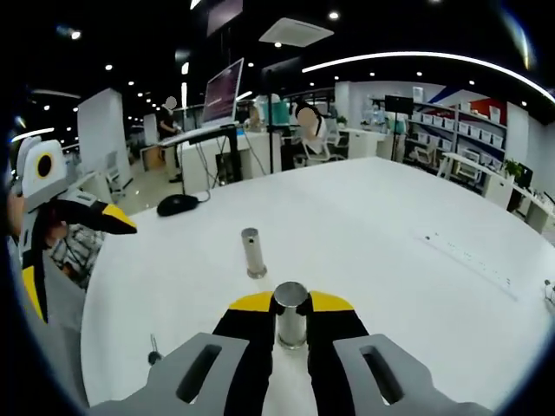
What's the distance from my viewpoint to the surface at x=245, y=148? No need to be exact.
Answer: Close to 76 inches.
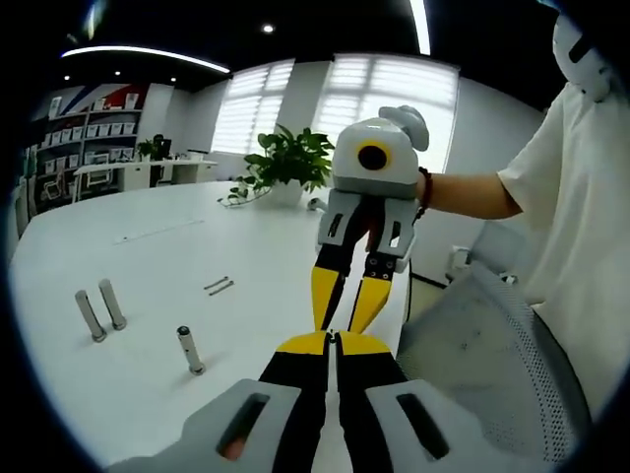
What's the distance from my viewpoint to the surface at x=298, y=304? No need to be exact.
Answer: Close to 13 inches.
